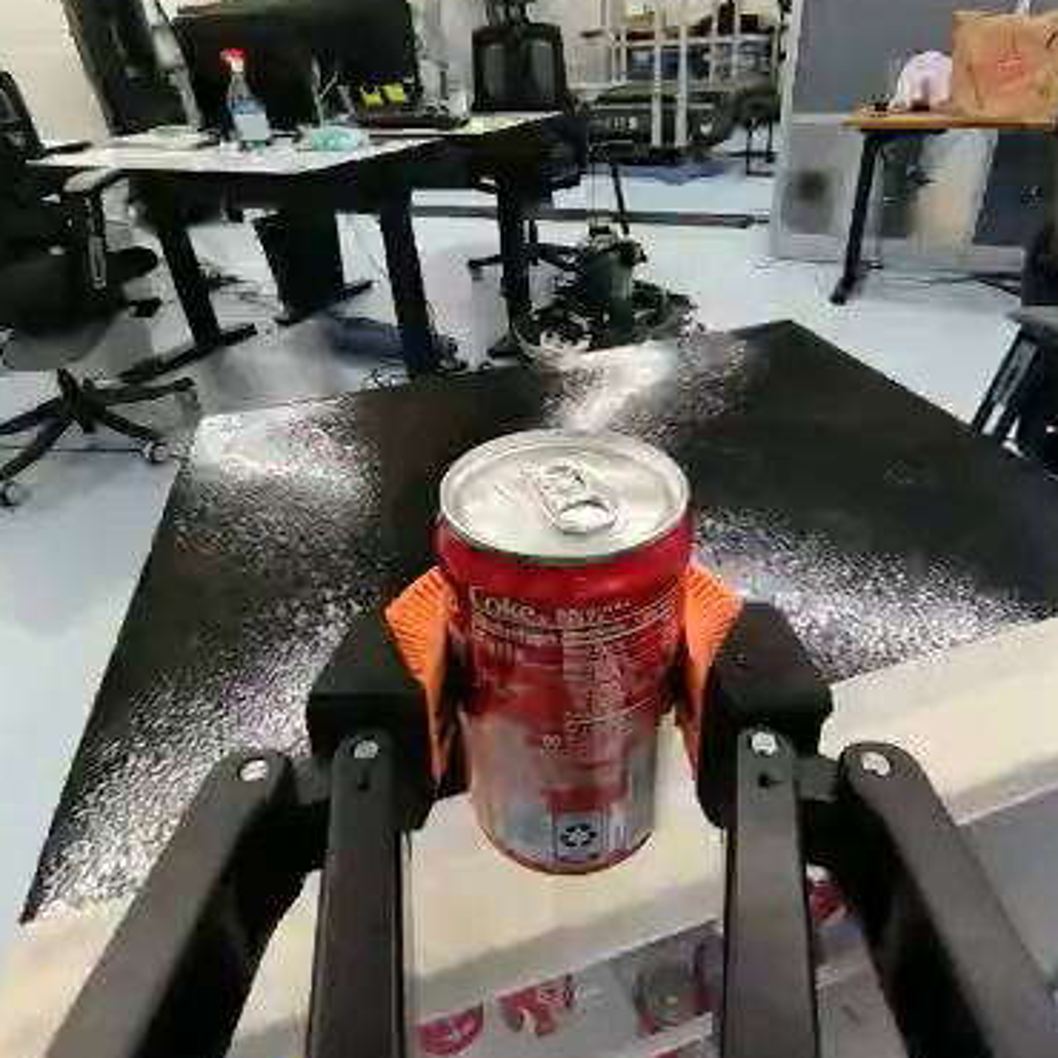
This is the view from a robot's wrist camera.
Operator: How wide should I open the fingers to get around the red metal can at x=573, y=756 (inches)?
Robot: 1.9 inches
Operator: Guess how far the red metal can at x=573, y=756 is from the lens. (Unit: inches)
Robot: 6.2 inches
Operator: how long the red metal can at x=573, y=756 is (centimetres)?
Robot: 11.2 centimetres
